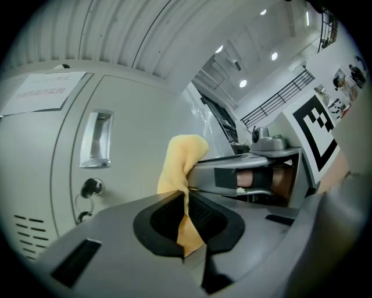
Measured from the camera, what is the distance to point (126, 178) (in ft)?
0.344

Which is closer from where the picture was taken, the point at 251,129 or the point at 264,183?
the point at 264,183

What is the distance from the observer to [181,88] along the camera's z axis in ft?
3.593

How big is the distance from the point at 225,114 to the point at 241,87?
212.4cm

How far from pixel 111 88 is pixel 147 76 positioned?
1.138 meters

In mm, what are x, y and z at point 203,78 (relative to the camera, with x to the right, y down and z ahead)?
(803, -2992, 3236)

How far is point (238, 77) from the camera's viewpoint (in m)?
3.635

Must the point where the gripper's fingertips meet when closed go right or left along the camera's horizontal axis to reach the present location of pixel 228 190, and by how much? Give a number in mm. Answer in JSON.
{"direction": "right", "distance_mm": 34}

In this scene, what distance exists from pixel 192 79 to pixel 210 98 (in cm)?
362.7

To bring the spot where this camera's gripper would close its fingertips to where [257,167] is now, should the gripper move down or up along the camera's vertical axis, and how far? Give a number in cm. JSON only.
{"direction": "up", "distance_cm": 3.4}

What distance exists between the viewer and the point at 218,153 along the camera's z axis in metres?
0.444

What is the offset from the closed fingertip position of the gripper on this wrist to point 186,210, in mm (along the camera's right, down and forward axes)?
(-7, 28, -14)

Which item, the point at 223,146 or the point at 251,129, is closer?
the point at 223,146

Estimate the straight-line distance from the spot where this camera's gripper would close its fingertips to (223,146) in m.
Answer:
0.486

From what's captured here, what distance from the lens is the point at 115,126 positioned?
125 mm

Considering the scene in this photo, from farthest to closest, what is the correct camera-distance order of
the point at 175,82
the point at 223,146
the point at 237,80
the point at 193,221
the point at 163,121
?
the point at 237,80, the point at 175,82, the point at 223,146, the point at 163,121, the point at 193,221

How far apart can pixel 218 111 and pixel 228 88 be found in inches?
63.74

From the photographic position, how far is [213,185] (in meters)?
0.083

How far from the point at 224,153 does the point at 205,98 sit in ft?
13.935

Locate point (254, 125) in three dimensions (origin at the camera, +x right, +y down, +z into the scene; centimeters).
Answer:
(454.4, -140.6, 485.4)

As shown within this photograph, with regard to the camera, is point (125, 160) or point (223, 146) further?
point (223, 146)

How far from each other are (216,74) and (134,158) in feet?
16.441

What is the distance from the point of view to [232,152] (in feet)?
1.910

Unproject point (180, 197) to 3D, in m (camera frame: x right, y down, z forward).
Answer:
(-0.006, 0.059, 0.092)

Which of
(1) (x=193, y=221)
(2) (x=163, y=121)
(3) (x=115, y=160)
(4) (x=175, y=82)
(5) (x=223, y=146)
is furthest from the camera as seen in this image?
(4) (x=175, y=82)

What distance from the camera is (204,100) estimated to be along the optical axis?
1.964m

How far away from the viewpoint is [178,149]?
0.107m
